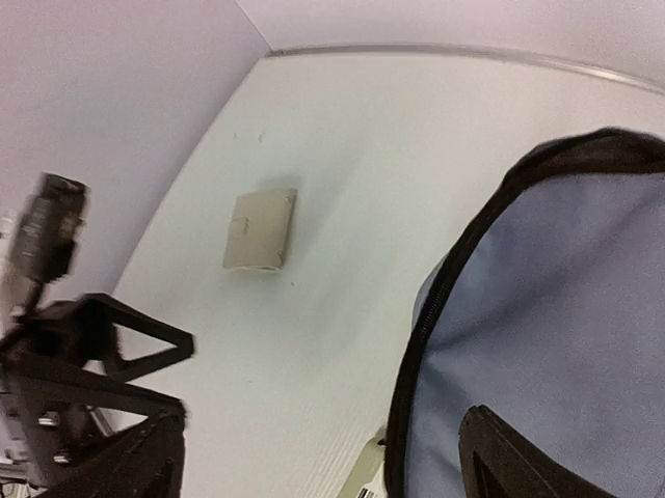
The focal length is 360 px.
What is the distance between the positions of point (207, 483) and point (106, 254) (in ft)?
1.376

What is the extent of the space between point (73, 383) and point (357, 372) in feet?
0.821

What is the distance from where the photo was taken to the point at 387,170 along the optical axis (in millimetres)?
399

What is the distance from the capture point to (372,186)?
39.9cm

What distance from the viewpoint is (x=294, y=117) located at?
1.688ft

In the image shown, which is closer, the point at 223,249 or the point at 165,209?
the point at 223,249

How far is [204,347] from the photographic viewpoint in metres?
0.413

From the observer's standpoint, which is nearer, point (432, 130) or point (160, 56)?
point (432, 130)

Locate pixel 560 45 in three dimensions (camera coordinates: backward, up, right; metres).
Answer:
(-0.350, 0.272, 0.313)

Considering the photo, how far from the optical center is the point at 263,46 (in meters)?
0.676

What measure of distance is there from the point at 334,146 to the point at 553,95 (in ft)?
0.938

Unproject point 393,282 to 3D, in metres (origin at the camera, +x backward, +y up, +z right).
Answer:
(-0.341, -0.032, 0.066)

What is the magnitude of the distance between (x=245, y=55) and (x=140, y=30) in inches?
9.28

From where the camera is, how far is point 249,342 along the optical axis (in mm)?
386

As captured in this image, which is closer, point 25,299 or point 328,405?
point 25,299

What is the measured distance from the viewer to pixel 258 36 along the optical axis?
656 mm

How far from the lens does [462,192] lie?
0.344 metres
